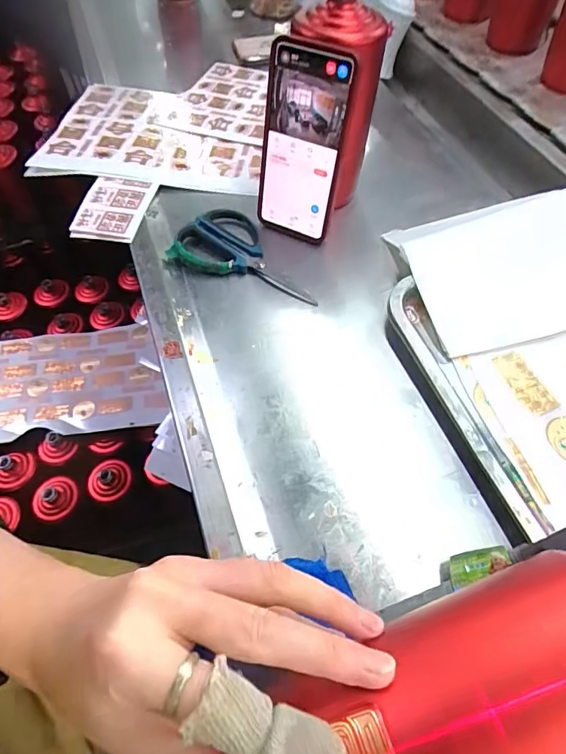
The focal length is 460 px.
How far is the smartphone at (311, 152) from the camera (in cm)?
43.4
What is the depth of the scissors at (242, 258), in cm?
46.8
